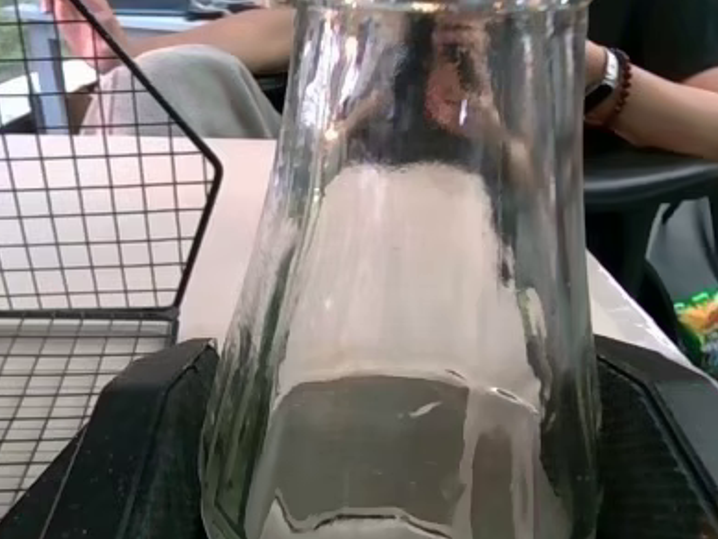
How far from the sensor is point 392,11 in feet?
0.232

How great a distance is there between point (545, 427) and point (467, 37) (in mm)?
39

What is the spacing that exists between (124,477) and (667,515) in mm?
50

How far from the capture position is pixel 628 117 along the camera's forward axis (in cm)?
82.9

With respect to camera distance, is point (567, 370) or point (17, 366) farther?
point (17, 366)

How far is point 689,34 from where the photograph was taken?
0.877 m

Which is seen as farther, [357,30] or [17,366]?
[17,366]

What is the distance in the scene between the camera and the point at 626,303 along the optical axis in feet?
1.104

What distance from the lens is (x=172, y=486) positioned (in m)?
0.070

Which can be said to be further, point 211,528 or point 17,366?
point 17,366

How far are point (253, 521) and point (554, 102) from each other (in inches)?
2.04

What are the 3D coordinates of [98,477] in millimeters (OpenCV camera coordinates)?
(-24, 19, 65)

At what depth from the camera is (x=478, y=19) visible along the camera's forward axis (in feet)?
0.231

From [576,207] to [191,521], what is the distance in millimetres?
53

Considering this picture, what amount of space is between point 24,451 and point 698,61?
0.870 m

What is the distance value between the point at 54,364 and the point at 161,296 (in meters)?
0.061

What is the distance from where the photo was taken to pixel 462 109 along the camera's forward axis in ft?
0.240

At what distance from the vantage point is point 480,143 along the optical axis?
0.243 feet

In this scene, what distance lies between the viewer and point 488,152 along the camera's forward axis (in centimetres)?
7.4

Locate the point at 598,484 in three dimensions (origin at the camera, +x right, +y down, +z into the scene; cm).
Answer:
(2.6, 2.3, 7.9)

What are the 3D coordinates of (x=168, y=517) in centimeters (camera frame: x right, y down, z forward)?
(-1.8, 2.4, 6.8)
